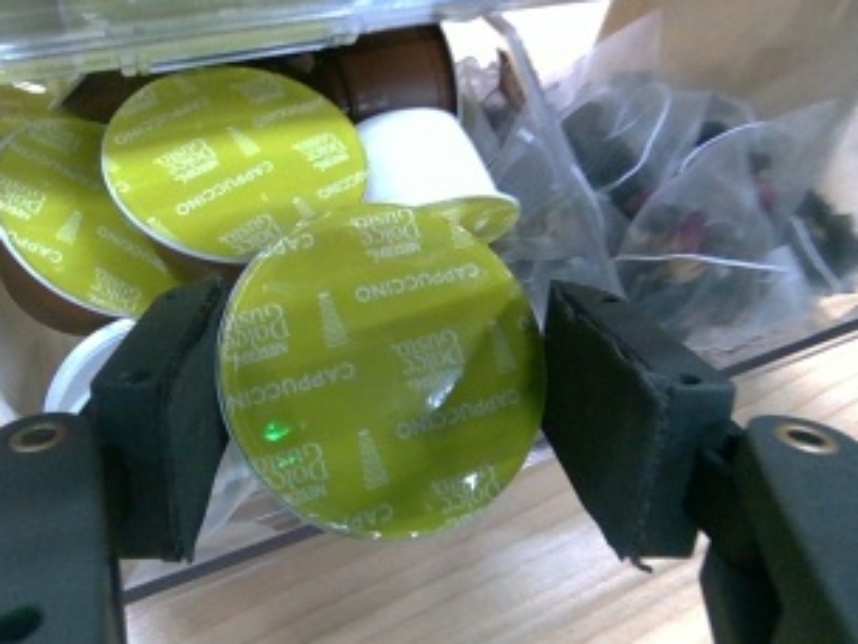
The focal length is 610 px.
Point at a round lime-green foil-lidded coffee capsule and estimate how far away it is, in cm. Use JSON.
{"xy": [382, 371], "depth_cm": 8.7}
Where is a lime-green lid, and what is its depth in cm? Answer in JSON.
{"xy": [66, 233], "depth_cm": 12.8}
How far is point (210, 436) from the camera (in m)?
0.09
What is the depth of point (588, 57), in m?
0.20
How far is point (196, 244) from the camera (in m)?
0.11
